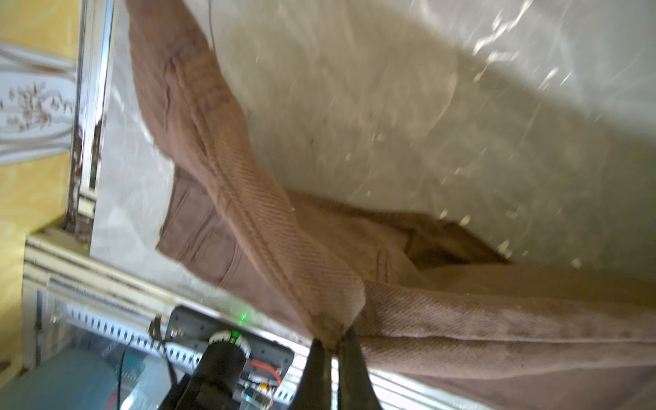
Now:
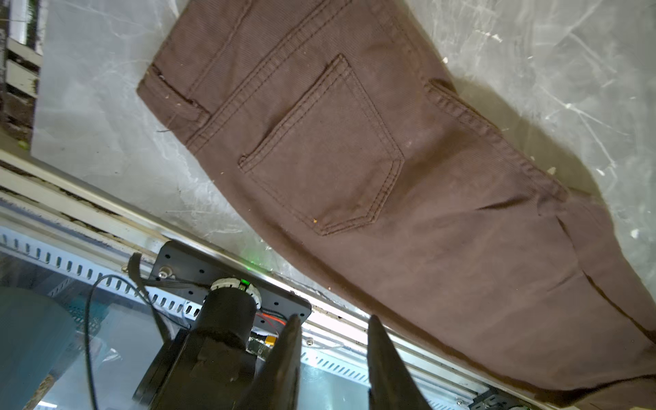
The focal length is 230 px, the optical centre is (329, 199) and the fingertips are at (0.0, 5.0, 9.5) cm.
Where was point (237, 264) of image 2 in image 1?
[229, 319]
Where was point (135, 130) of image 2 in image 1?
[151, 232]
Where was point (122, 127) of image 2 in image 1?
[143, 231]
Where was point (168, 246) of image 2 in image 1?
[177, 310]
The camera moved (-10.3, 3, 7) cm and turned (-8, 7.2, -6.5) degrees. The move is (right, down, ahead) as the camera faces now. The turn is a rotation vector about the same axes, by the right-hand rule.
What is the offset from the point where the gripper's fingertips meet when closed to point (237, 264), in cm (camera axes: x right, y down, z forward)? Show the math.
Same point in image 1: (229, 319)
Lens distortion: small
Without the rotation = (229, 319) rotated by (8, -7.2, 6.5) degrees = (188, 274)
Parallax in x = 188 - 237 = -49 px
Pixels from centre = 188 - 329 = -141 px
Depth = (focal length * move right - pixels from centre * move ahead) / parallax = (230 * (-10.3) - (-141) * 7) / (-49) = (-2369 - (-987)) / (-49) = -1382 / (-49) = 28.2 cm
Right of the camera ≈ -11.3 cm
Down from the camera ≈ 7.5 cm
From the fingertips = (right, down, depth) - fingertips = (-11.3, 7.5, 28.2) - (0.0, 5.0, 9.5) = (-11.3, 2.5, 18.7) cm
Between the fingers? no
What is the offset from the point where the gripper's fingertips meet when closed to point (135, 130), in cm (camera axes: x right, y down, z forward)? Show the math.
Same point in image 1: (151, 232)
Lens distortion: small, but non-square pixels can throw off triangulation
Depth by eye ≈ 21.5 cm
Right of the camera ≈ -18.2 cm
Down from the camera ≈ -6.1 cm
From the fingertips = (right, down, depth) - fingertips = (-18.2, -6.1, 21.5) - (0.0, 5.0, 9.5) = (-18.2, -11.1, 12.0) cm
Between the fingers? no
